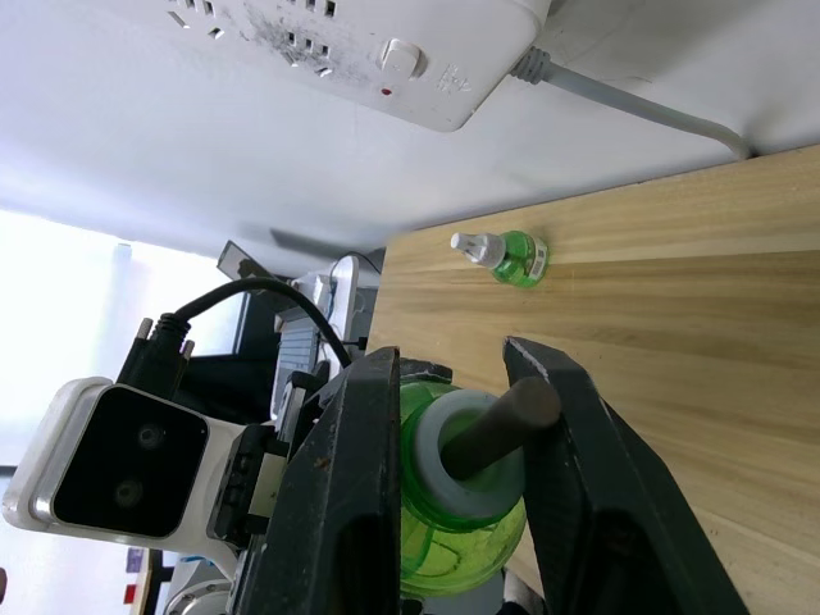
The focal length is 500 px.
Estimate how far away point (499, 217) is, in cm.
47.3
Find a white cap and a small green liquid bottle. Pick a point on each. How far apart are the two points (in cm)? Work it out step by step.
White cap: at (484, 249), depth ≈ 39.2 cm
Small green liquid bottle: at (516, 256), depth ≈ 40.2 cm
Offset in the image plane ≈ 2.8 cm
Depth offset = 40.2 − 39.2 = 1.0 cm
Distance = √(offset in the image plane² + depth offset²) = √(2.8² + 1.0²) = 3.0 cm
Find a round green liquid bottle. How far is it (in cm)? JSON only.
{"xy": [451, 551], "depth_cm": 9.3}
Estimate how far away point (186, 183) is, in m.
0.677
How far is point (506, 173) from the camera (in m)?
0.439
